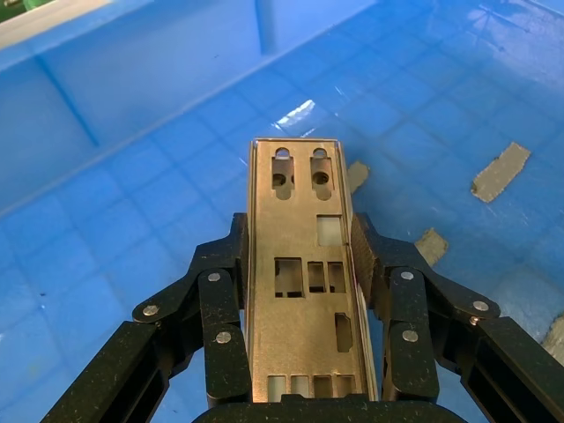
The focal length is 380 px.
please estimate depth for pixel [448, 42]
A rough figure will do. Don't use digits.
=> Twenty-seven centimetres
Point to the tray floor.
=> [122, 246]
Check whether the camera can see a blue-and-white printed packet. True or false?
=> False
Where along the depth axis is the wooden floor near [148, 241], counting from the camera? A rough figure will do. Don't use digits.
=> Not in this picture
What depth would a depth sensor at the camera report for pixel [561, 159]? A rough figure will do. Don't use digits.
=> Twenty-one centimetres
